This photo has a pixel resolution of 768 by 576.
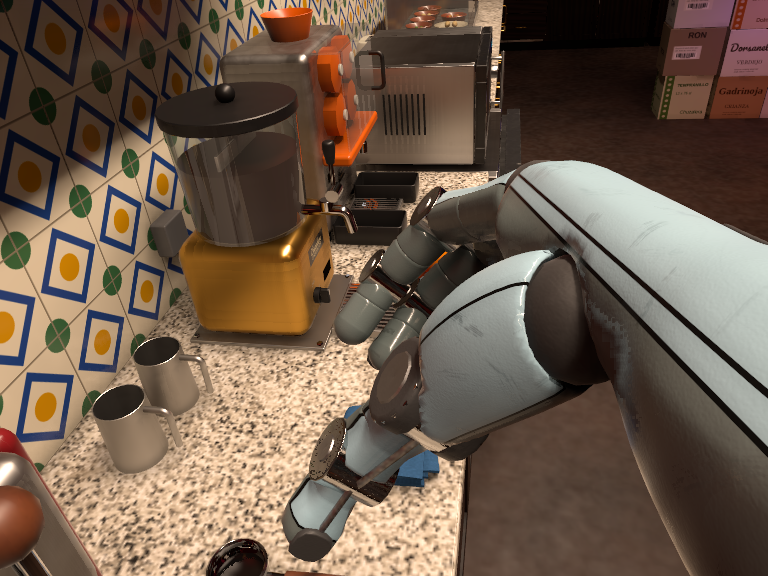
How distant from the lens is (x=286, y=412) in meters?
0.935

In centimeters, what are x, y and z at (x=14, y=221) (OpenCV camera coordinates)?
(-50.3, -9.0, 80.5)

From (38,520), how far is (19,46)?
79.9 cm

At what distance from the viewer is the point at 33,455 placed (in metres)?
0.856

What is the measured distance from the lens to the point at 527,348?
4.21 inches

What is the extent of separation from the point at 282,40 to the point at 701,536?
4.282ft

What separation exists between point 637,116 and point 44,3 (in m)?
4.407

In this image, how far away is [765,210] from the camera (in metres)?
3.145

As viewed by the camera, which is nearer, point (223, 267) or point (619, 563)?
point (223, 267)

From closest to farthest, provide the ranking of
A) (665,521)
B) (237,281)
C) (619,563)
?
(665,521), (237,281), (619,563)

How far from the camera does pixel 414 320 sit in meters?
0.231

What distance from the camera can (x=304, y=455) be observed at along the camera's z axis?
0.862m

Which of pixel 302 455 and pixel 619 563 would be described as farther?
pixel 619 563

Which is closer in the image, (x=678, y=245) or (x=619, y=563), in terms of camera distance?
(x=678, y=245)

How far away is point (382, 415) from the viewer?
0.136 meters

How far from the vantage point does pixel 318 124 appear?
122.0cm

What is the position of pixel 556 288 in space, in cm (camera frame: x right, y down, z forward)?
(3.1, 0.0, 10.5)

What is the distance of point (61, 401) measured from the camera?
2.977ft

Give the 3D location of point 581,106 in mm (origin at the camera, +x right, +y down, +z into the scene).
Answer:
(1574, -1447, 4715)

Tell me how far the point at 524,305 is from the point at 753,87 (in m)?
4.959

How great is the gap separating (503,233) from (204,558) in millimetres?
741

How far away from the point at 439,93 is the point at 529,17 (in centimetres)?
516.4

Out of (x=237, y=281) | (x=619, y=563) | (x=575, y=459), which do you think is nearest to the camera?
(x=237, y=281)
